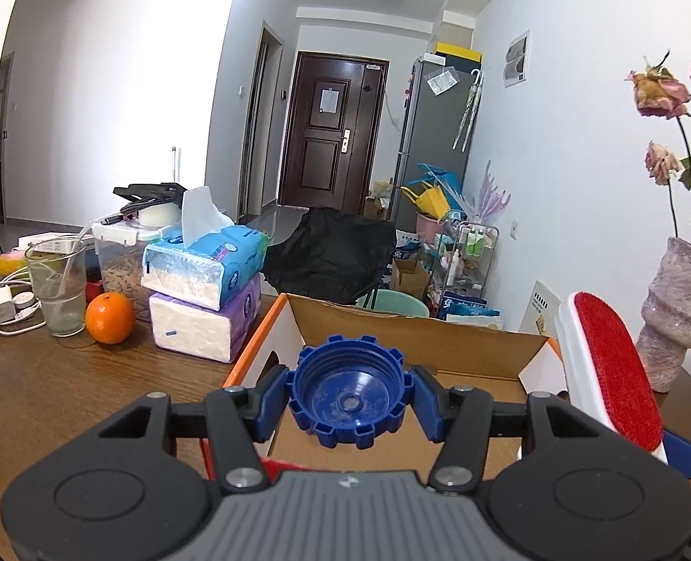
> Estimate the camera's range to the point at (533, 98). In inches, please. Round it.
It's 60in away.
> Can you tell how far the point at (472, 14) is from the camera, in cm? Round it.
Close to 258cm.
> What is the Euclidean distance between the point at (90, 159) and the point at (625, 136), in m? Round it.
Roughly 3.50m in a straight line.
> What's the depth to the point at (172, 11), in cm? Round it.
It's about 191cm away.
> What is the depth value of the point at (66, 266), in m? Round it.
I'd estimate 0.33m.
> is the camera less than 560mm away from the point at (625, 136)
nope
